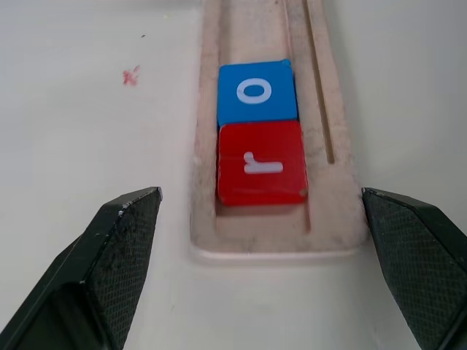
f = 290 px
What's the actual width across the red block at pixel (261, 163) (centimetres)? Tell me briefly. -> About 3.0 centimetres across.
Estimate how far from the lens the blue block at pixel (256, 92) is. Answer in centimetres. Answer in a sentence. -> I'd estimate 11.7 centimetres.
What is the distance between the camera and the red block at pixel (261, 163) (centimetres)? Tell me briefly. -> Approximately 10.3 centimetres.
